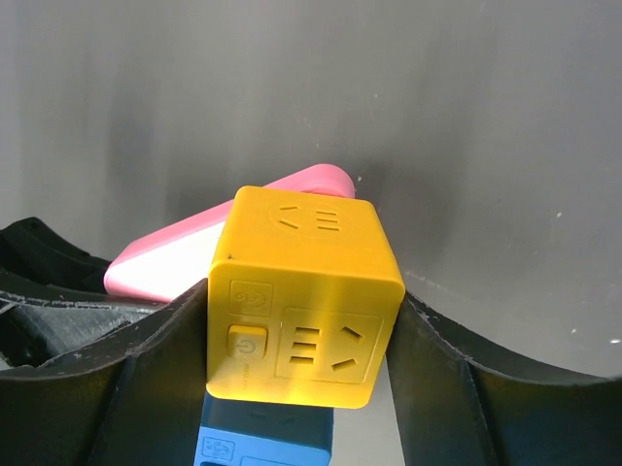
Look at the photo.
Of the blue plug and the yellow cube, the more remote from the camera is the blue plug.
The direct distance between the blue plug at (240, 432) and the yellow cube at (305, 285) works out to 3.1 inches.
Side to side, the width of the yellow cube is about 2.3 inches.
